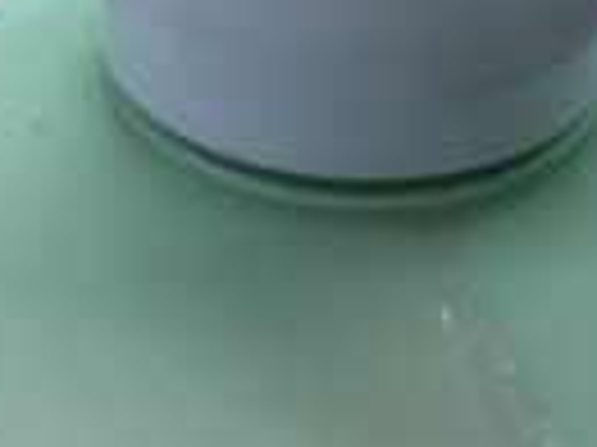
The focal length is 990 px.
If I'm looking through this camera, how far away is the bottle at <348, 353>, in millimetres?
I'd say 59 millimetres.

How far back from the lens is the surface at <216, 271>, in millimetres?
The surface at <216, 271> sits about 62 millimetres away.

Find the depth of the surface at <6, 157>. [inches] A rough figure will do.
Somewhere near 3 inches.

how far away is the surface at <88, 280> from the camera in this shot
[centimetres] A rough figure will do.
Looks like 6 centimetres.

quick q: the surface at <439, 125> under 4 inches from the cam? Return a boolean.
True

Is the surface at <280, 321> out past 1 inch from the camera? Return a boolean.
True

